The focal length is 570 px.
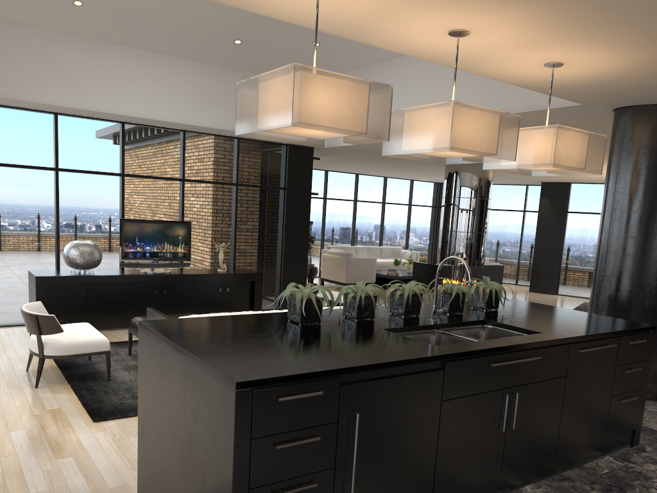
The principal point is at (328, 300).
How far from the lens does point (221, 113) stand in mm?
7805

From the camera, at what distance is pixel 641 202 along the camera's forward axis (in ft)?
15.8

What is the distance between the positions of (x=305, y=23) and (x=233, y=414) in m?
2.29

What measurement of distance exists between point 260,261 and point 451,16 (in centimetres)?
660

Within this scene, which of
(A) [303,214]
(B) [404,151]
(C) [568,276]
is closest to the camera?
(B) [404,151]

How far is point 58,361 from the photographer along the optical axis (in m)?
5.84

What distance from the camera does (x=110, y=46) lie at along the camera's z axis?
6.88 meters

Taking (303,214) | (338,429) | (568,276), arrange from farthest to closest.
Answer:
(568,276) > (303,214) > (338,429)

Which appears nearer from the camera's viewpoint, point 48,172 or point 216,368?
point 216,368

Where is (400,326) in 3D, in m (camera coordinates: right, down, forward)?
(0.41, 0.15, 3.26)

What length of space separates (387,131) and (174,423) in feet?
5.53

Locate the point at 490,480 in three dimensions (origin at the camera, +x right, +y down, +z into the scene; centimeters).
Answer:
(87, 97, 305)

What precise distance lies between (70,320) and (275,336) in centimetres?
517

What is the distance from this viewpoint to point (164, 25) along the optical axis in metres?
6.62

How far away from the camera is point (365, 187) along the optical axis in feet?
49.8

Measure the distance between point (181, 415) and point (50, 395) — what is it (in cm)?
293

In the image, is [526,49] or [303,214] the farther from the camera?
[303,214]

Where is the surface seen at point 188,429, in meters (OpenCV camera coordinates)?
(-0.61, 0.56, 2.46)

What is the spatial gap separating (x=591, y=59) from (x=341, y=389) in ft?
9.03

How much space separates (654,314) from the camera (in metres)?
4.90

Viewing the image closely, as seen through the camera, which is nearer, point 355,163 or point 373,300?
point 373,300

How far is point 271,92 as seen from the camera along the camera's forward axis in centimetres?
251

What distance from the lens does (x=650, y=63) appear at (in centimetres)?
356
